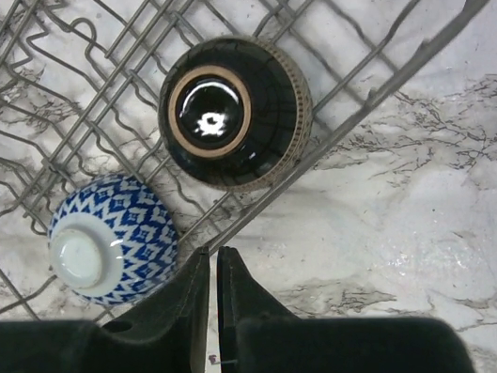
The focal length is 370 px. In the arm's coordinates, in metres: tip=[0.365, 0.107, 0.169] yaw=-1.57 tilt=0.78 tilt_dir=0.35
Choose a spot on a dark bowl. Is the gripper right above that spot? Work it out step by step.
Dark bowl: at (235, 113)
Where the gripper would land: (286, 204)
Gap right in the picture ≈ -0.017 m
Gap up in the picture ≈ 0.064 m
Picture right, in the arm's axes = (cos(yaw), sin(yaw)) = (cos(-1.57), sin(-1.57)) = (0.001, -1.000)
Picture up, in the arm's axes = (-sin(yaw), cos(yaw)) = (1.000, 0.001)
Move = gap right × picture right + gap up × picture up = -0.017 × (0.001, -1.000) + 0.064 × (1.000, 0.001) = (0.064, 0.017) m
Goal = tip + move = (0.365, 0.107) + (0.064, 0.017) = (0.429, 0.124) m
Distance to move = √(0.064² + 0.017²) = 0.066 m
Lined up (within 0.02 m)? 0.066 ≥ 0.02, so no
